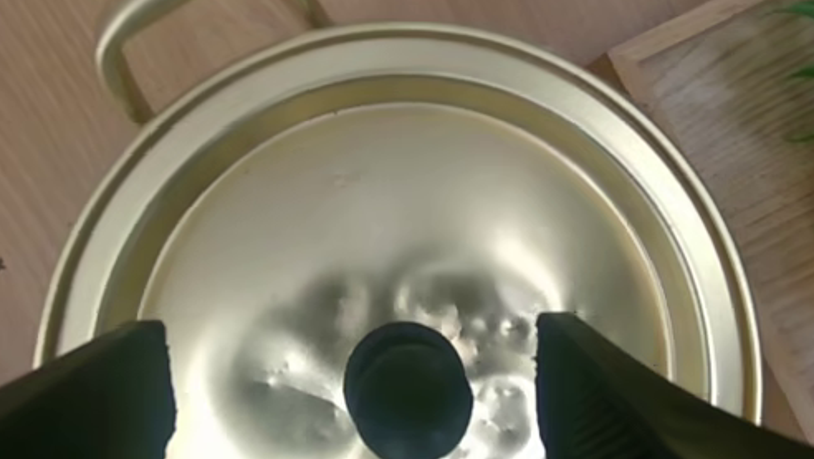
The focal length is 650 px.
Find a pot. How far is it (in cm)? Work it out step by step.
Position in the image: (439, 178)
Edges: (57, 274), (743, 274)
Size in pixels = 743 − 57 = 686 px
Real size ≈ 16.4 cm
Distance = focal length × real size / size in pixels = 650 × 16.4 / 686 = 15.5 cm
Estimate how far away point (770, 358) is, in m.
0.210
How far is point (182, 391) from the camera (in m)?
0.152
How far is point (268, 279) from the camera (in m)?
0.154
